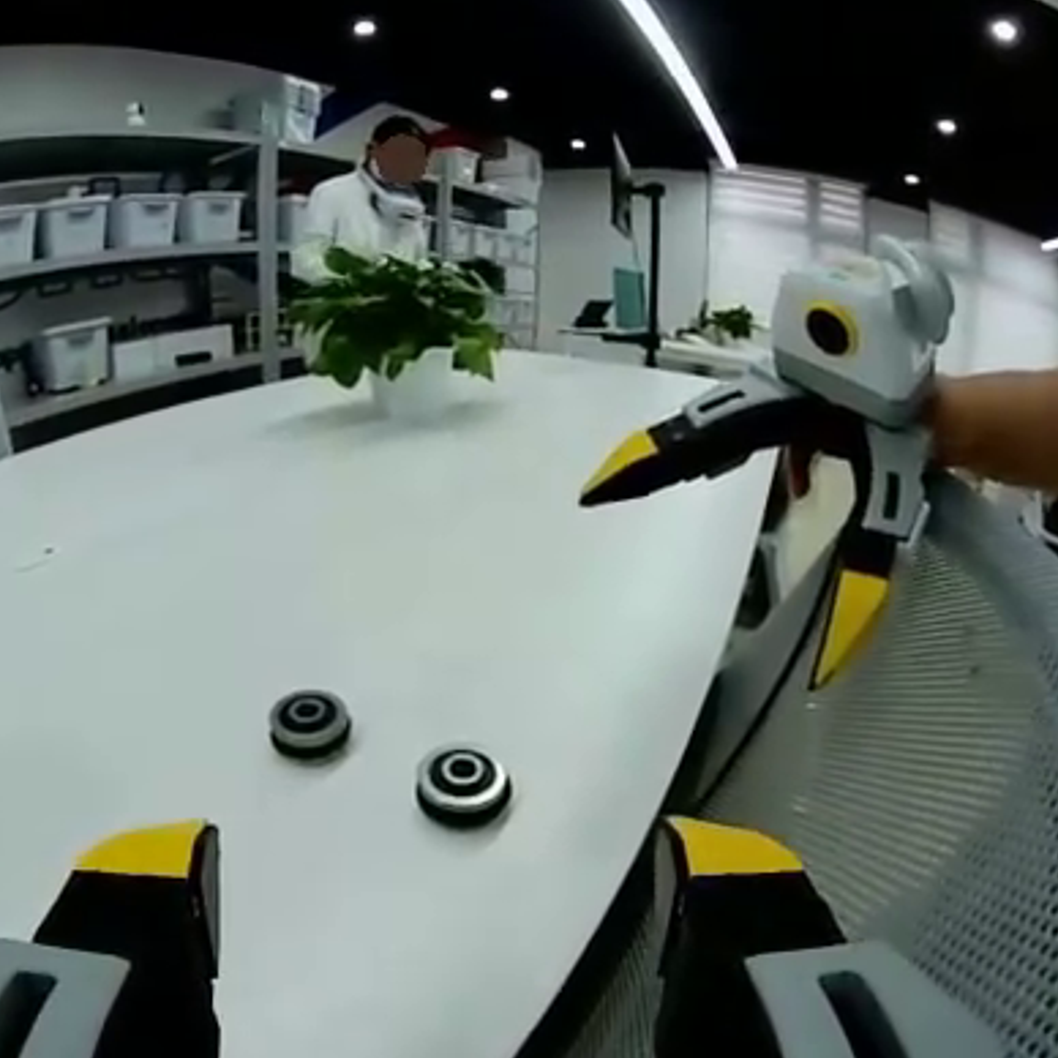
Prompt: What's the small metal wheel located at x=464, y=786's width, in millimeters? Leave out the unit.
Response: 42

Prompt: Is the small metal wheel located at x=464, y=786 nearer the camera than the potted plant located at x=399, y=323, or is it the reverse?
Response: small metal wheel

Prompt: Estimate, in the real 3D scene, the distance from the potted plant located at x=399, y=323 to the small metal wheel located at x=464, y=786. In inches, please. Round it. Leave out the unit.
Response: 31

